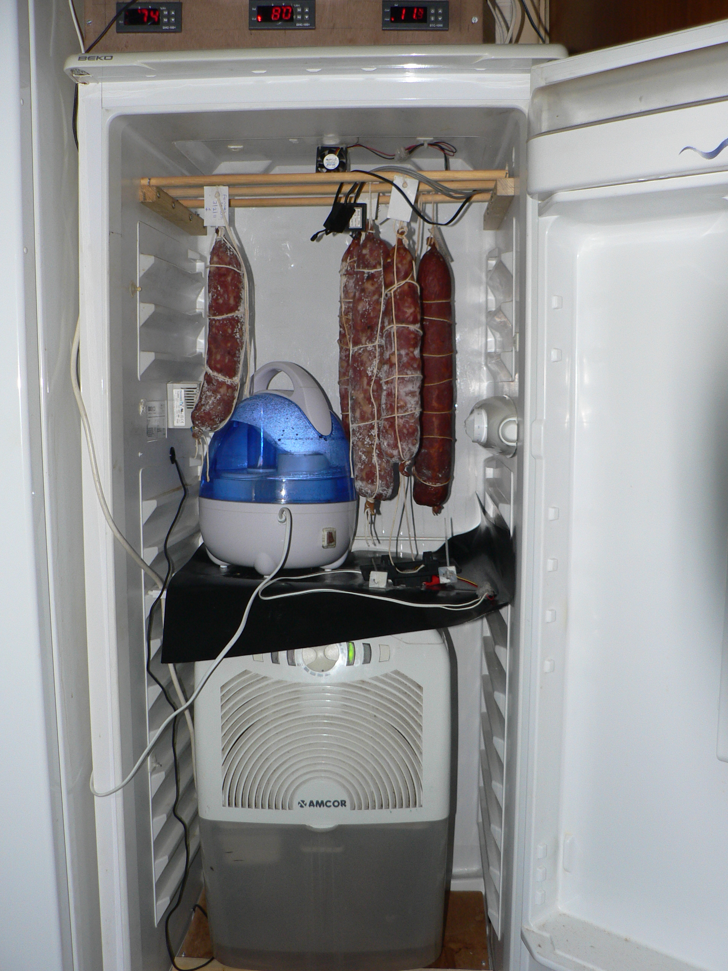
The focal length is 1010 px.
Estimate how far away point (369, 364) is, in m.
1.32
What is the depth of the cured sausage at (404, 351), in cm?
127.4
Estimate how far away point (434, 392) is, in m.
1.41
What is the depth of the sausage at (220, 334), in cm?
126.9
